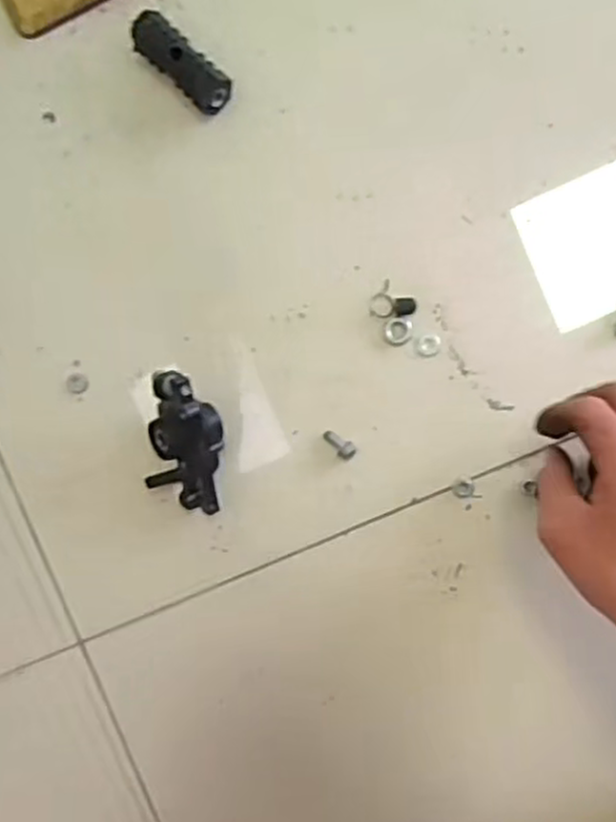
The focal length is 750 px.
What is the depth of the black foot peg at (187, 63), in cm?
44.1
